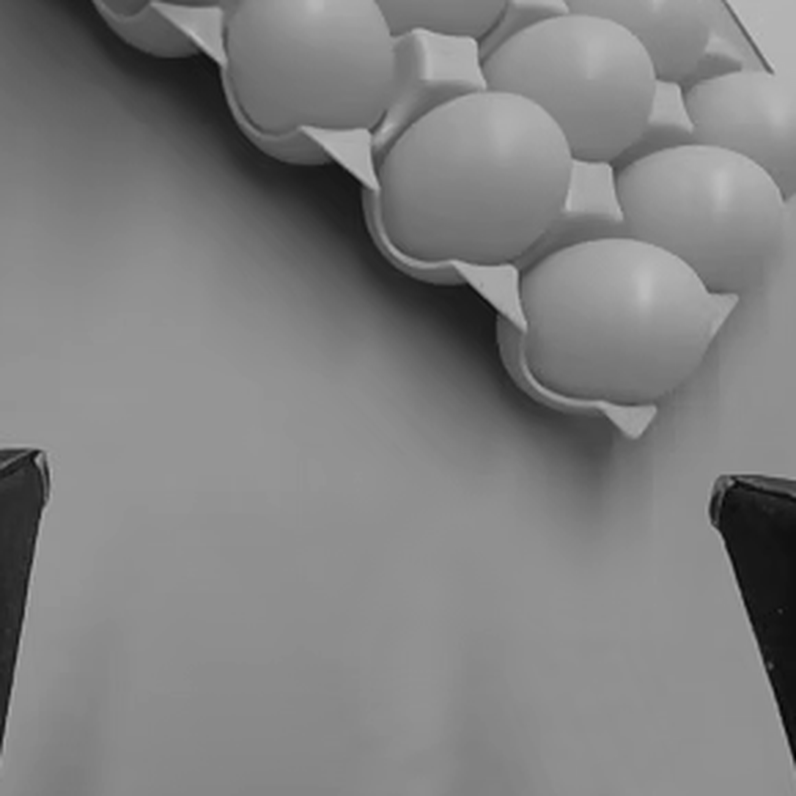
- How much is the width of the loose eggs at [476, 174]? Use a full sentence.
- Edge to edge, the loose eggs at [476, 174] span 4.3 centimeters.
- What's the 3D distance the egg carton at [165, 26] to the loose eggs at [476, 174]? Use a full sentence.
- The straight-line distance between the egg carton at [165, 26] and the loose eggs at [476, 174] is 7.8 centimeters.
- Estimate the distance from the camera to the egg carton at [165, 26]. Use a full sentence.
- The depth of the egg carton at [165, 26] is 24.5 centimeters.
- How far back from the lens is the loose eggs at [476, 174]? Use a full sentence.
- The loose eggs at [476, 174] lie at roughly 23.9 centimeters from the camera.
